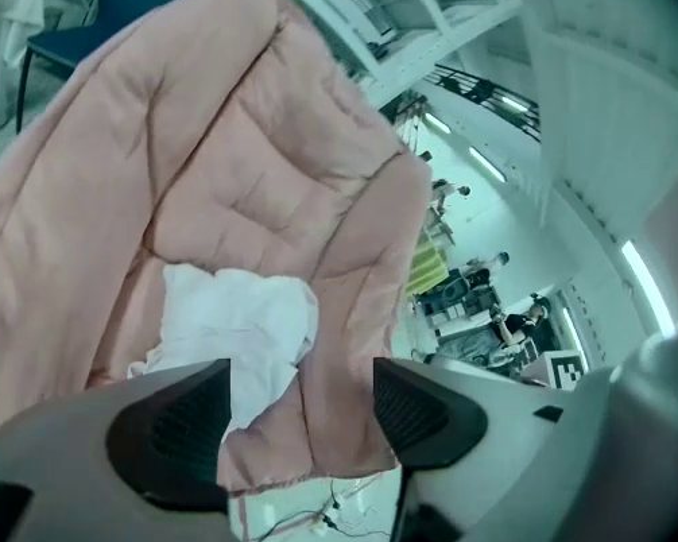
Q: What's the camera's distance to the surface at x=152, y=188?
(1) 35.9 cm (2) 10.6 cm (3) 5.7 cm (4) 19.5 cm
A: (4) 19.5 cm
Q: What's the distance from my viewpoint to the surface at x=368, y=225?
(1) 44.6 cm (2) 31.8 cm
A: (1) 44.6 cm
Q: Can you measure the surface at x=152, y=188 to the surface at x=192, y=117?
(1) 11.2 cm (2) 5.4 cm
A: (1) 11.2 cm
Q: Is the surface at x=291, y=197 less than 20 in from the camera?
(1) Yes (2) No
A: (1) Yes
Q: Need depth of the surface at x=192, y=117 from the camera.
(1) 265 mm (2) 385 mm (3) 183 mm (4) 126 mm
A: (3) 183 mm
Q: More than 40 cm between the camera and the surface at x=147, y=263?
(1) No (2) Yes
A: (1) No
